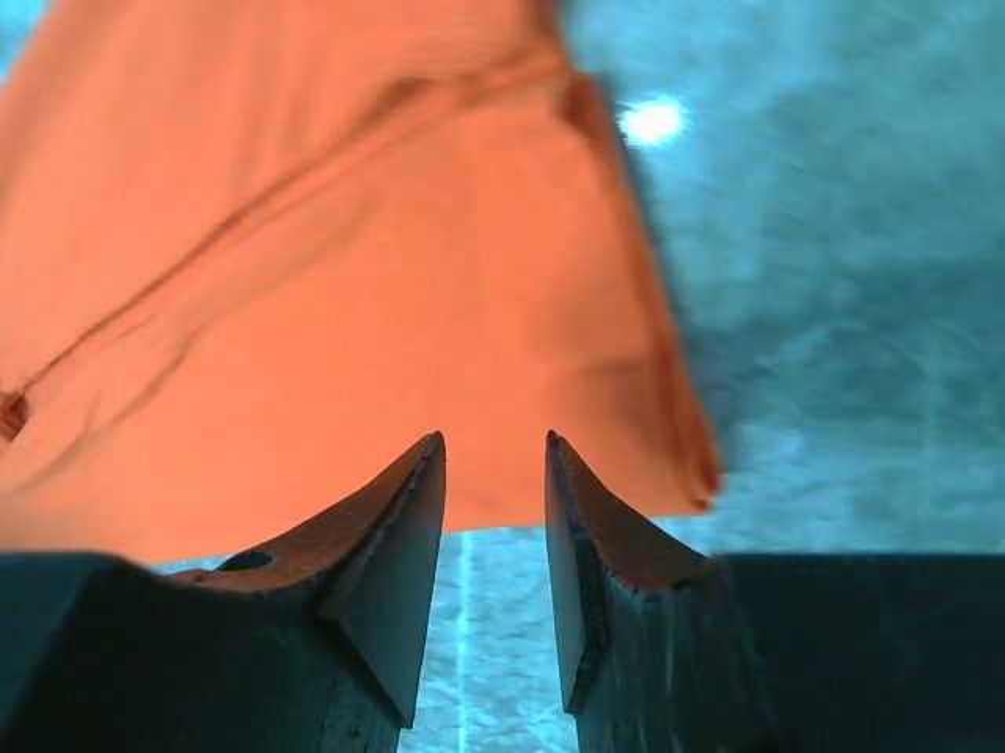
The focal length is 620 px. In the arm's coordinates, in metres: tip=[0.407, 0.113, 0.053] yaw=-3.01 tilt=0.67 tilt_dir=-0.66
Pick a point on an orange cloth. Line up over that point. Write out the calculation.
Orange cloth: pixel (311, 234)
Where the gripper would land: (560, 391)
Gap right in the image: about -0.090 m
Gap up in the image: about 0.038 m
Image right, in the arm's axes = (cos(yaw), sin(yaw)) = (cos(-3.01), sin(-3.01)) = (-0.991, -0.131)
Image up, in the arm's axes = (-sin(yaw), cos(yaw)) = (0.131, -0.991)
Move = gap right * image right + gap up * image up = -0.090 * (-0.991, -0.131) + 0.038 * (0.131, -0.991) = (0.094, -0.026) m
Target = tip + move = (0.407, 0.113) + (0.094, -0.026) = (0.501, 0.087) m
Distance to move = sqrt(0.094^2 + (-0.026)^2) = 0.098 m
Already lined up (within 0.02 m)? 0.098 >= 0.02, so no
